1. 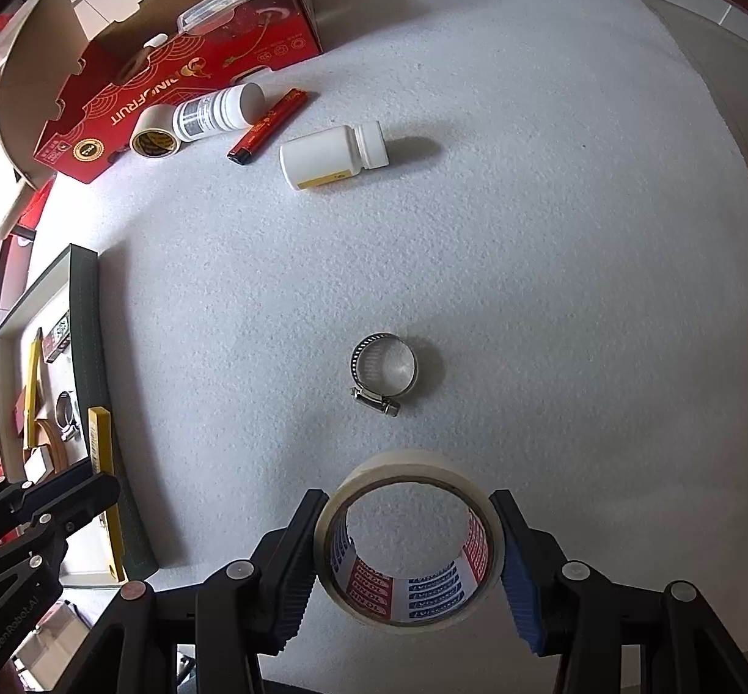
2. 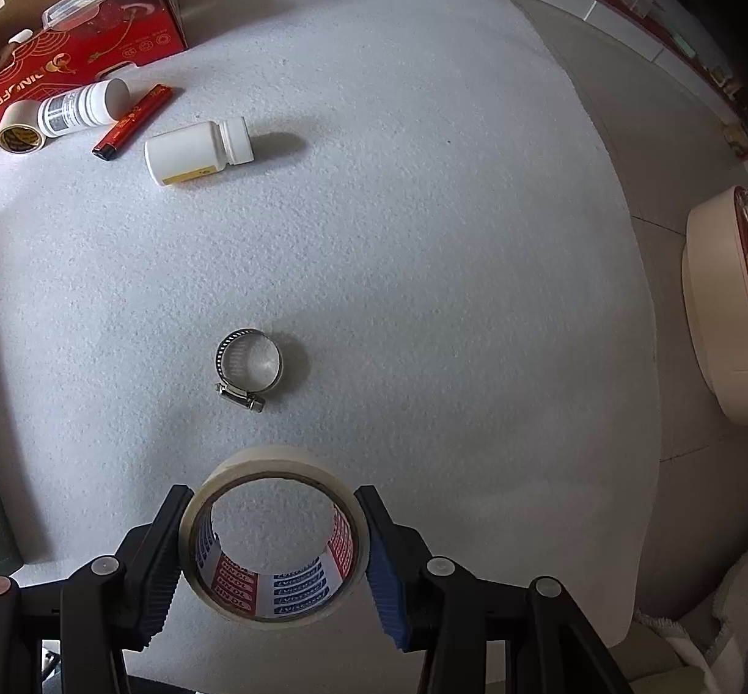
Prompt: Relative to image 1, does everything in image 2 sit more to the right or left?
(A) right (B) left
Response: B

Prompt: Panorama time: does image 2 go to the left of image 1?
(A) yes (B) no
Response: B

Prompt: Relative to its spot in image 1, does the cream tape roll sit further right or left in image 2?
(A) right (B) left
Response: B

